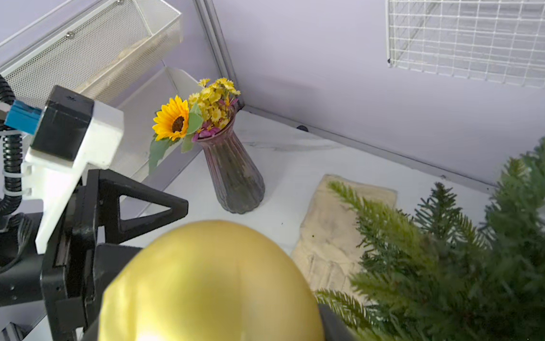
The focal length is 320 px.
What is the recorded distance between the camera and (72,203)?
21.8 cm

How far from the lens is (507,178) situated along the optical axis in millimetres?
191

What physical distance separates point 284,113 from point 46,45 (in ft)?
1.846

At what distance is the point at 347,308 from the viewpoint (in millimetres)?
312

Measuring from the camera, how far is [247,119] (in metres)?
0.868

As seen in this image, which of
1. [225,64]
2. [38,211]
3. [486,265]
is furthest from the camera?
[225,64]

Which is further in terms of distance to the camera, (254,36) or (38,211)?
(254,36)

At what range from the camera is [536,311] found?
17.0cm

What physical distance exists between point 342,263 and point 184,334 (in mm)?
530

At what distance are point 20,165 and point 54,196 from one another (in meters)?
0.028

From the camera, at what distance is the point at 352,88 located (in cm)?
67.1

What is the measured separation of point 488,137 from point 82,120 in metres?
0.614

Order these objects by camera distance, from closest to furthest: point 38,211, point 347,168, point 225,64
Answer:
1. point 38,211
2. point 347,168
3. point 225,64

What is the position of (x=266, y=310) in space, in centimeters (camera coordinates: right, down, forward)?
(-0.2, 3.0, 7.8)

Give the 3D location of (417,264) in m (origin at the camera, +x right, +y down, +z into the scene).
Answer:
(0.077, 0.047, 0.202)

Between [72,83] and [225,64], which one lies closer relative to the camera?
[72,83]

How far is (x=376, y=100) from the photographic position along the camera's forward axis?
0.660 metres

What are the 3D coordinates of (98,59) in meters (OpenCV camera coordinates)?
(-0.320, -0.191, 0.535)

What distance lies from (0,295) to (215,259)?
0.206 m

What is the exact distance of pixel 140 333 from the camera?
0.070 meters

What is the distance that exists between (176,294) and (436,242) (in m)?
0.157

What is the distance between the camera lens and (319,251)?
1.953ft

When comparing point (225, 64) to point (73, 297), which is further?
point (225, 64)
